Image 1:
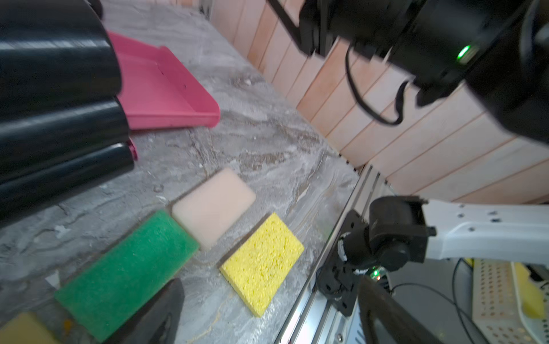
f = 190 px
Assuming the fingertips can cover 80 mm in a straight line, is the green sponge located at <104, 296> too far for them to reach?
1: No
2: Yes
2
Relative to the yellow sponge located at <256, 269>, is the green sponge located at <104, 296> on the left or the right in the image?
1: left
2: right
1
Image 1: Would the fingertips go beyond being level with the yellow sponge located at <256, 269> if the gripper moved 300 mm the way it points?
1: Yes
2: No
1
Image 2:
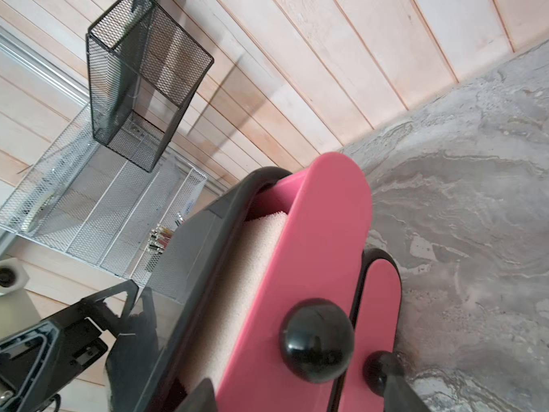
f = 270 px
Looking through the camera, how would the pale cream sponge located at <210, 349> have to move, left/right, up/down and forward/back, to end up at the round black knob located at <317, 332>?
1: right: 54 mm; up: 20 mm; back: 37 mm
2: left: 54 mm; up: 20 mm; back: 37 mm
1
